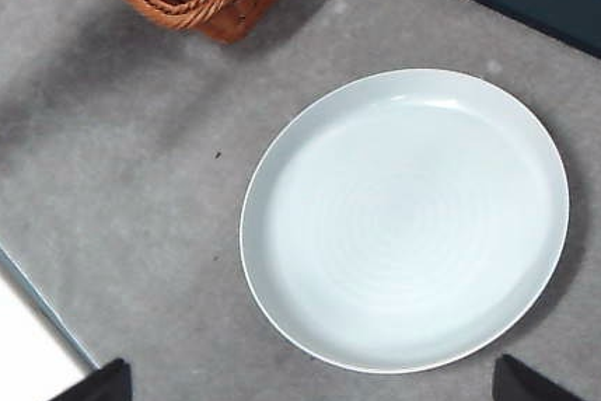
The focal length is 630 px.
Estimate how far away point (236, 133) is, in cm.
43.8
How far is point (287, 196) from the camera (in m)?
0.395
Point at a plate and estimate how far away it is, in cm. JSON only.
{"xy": [405, 209], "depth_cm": 36.7}
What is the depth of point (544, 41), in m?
0.384
